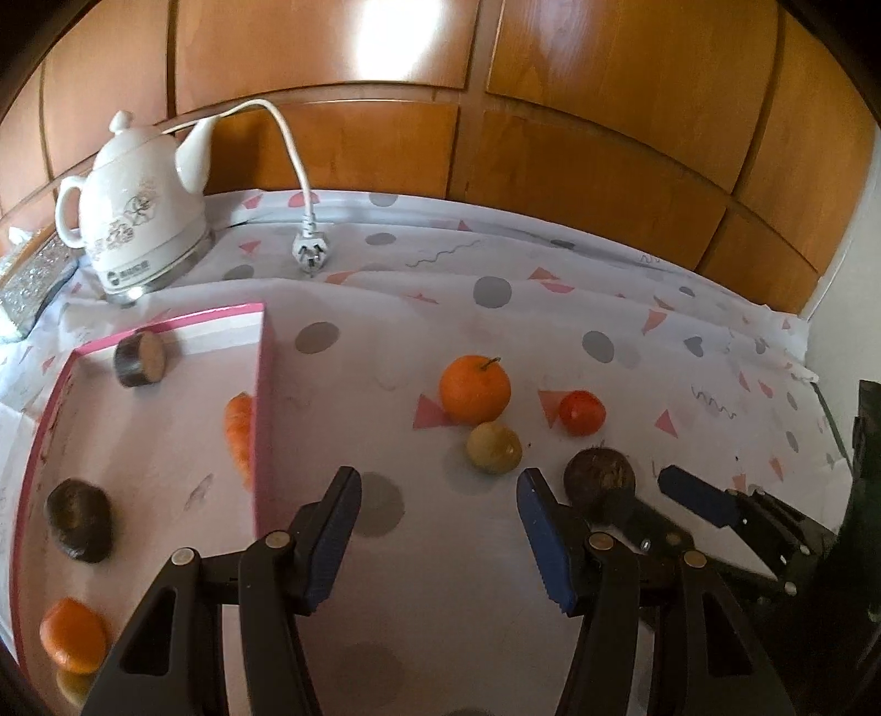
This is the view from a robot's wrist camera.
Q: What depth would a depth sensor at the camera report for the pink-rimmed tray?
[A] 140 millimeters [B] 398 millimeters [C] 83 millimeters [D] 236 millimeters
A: A
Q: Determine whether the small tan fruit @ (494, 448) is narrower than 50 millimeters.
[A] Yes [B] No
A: A
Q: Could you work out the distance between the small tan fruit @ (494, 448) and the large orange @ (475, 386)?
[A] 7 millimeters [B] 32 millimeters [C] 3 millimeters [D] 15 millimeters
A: B
